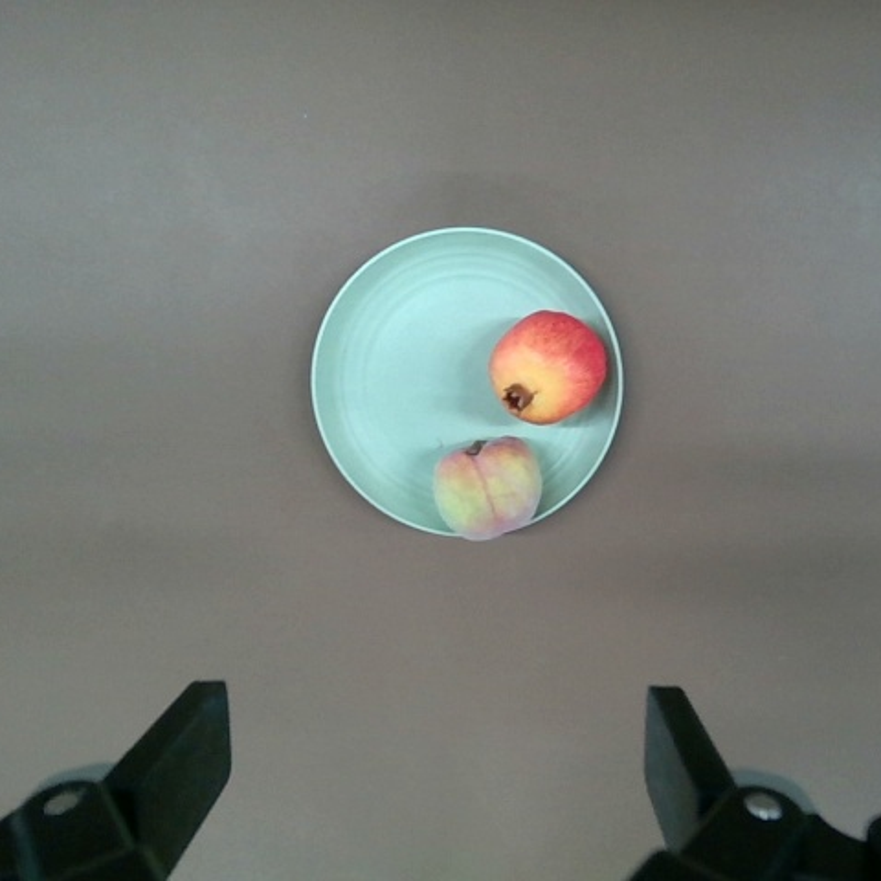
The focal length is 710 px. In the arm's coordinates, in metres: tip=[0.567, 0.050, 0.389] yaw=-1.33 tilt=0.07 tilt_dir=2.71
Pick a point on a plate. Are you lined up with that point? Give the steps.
Plate: at (402, 395)
Going straight down, the gripper lands at: (492, 446)
Gap right in the image ≈ -0.069 m
Gap up in the image ≈ 0.031 m
Image right, in the arm's axes = (cos(yaw), sin(yaw)) = (cos(-1.33), sin(-1.33)) = (0.238, -0.971)
Image up, in the arm's axes = (-sin(yaw), cos(yaw)) = (0.971, 0.238)
Move = gap right × image right + gap up × image up = -0.069 × (0.238, -0.971) + 0.031 × (0.971, 0.238) = (0.014, 0.074) m
Target = tip + move = (0.567, 0.050) + (0.014, 0.074) = (0.581, 0.124) m
Distance to move = √(0.014² + 0.074²) = 0.075 m
Lined up (within 0.02 m)? 0.075 ≥ 0.02, so no
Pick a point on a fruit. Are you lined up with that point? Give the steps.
Fruit: at (489, 485)
Going straight down, the gripper lands at: (492, 446)
Gap right in the image ≈ -0.002 m
Gap up in the image ≈ -0.023 m
Image right, in the arm's axes = (cos(yaw), sin(yaw)) = (cos(-1.33), sin(-1.33)) = (0.238, -0.971)
Image up, in the arm's axes = (-sin(yaw), cos(yaw)) = (0.971, 0.238)
Move = gap right × image right + gap up × image up = -0.002 × (0.238, -0.971) + (-0.023) × (0.971, 0.238) = (-0.023, -0.004) m
Target = tip + move = (0.567, 0.050) + (-0.023, -0.004) = (0.544, 0.046) m
Distance to move = √((-0.023)² + (-0.004)²) = 0.023 m
Lined up (within 0.02 m)? 0.023 ≥ 0.02, so no
